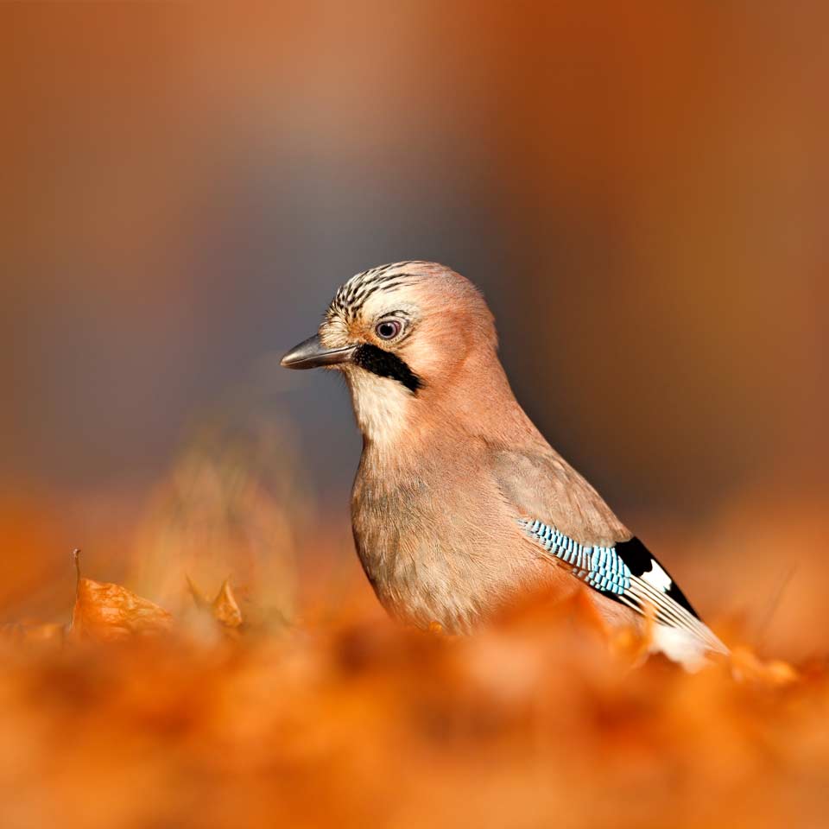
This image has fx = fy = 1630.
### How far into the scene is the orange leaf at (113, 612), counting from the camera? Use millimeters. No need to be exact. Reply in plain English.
From where the picture was taken, the orange leaf at (113, 612) is about 485 millimeters away.

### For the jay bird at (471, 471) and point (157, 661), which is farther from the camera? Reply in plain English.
For the jay bird at (471, 471) versus point (157, 661), the deeper object is the jay bird at (471, 471).

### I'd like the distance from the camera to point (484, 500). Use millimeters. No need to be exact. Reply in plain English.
From the viewpoint of this photo, point (484, 500) is 577 millimeters away.

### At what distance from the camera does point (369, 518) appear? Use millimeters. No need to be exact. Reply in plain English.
The camera is separated from point (369, 518) by 587 millimeters.

